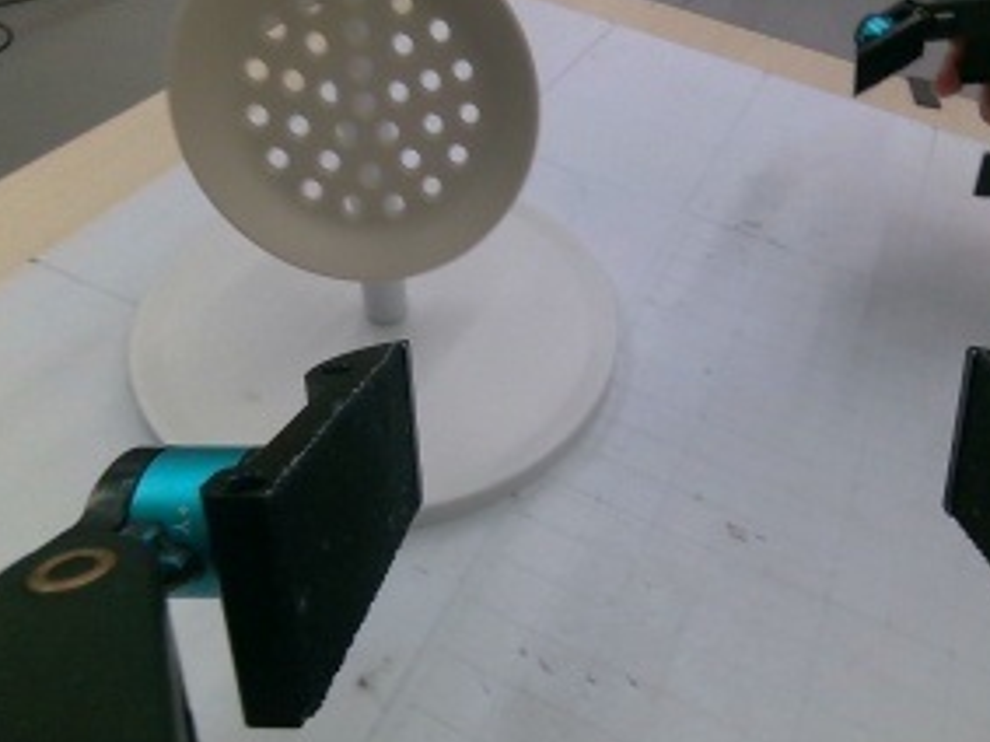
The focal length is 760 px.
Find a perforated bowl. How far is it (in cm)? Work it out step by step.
Location: (355, 75)
Opposite edges: (173, 106), (536, 106)
Size in pixels = 536 - 173 = 363 px
Physical size ≈ 10.6 cm
Depth = focal length × physical size / size in pixels = 760 × 10.6 / 363 = 22.2 cm
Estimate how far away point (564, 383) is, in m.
0.33
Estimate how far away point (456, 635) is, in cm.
25.9
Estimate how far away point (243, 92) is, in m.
0.22
